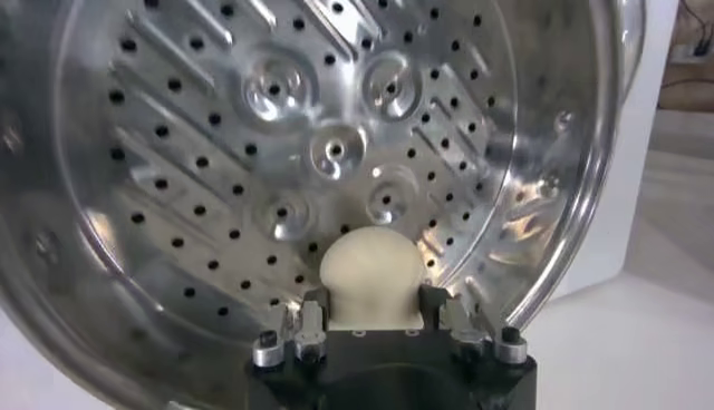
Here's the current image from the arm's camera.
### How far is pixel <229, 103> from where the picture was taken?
approximately 0.195 m

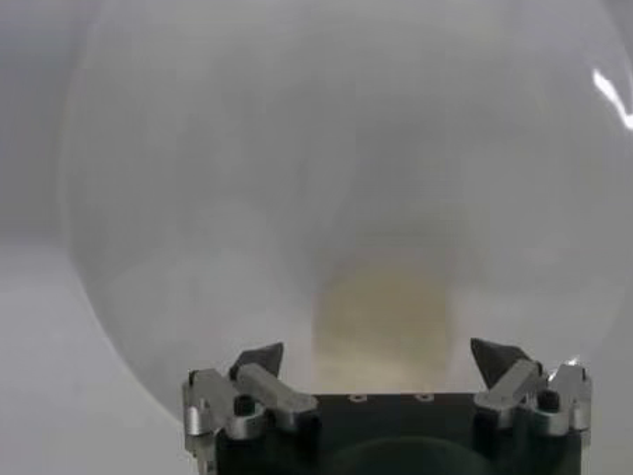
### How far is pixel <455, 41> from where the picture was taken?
approximately 0.249 m

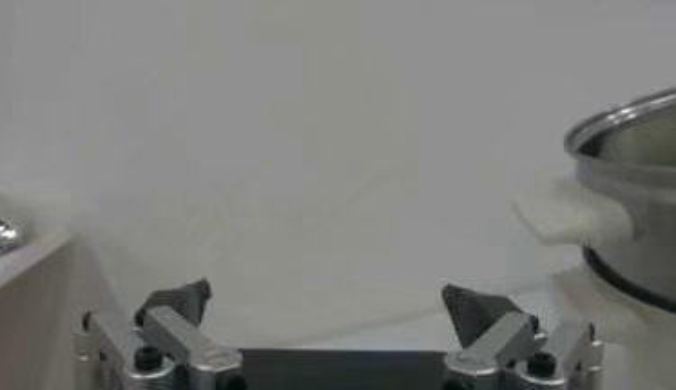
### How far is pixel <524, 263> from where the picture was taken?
approximately 0.671 m

